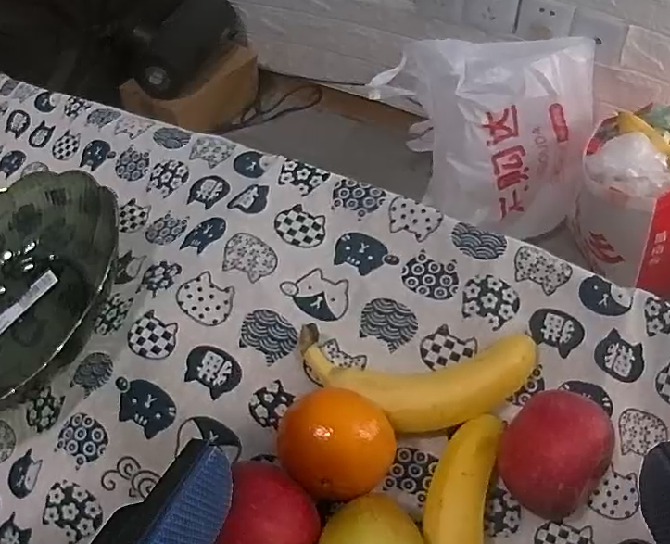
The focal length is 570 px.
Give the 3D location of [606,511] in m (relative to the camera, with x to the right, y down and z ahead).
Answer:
(0.170, 0.154, 0.313)

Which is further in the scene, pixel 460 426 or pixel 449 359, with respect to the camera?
pixel 449 359

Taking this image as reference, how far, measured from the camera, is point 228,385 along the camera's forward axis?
375mm

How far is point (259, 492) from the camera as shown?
0.28 metres

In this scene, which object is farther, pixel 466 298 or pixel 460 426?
pixel 466 298

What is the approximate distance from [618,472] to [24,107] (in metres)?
0.70

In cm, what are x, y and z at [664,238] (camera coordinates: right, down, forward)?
(43.0, -4.9, 66.1)

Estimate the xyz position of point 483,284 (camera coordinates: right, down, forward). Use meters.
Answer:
(0.106, 0.008, 0.399)

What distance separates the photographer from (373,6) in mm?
914

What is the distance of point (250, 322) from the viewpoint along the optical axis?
1.302 feet

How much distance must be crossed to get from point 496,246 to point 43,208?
42.4 centimetres

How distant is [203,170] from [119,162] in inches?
3.86

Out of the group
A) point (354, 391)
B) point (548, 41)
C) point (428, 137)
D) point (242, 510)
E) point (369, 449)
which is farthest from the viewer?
point (428, 137)

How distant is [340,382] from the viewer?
35.5 centimetres

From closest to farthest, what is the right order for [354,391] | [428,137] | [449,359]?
[354,391]
[449,359]
[428,137]

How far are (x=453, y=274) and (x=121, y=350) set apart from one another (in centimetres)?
24.5

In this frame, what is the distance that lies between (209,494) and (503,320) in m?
0.31

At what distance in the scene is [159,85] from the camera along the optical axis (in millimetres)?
986

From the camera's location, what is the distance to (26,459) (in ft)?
1.14

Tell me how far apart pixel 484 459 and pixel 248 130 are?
920 mm

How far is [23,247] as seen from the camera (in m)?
0.49

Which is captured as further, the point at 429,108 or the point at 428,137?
the point at 428,137

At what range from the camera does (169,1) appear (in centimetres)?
103.8
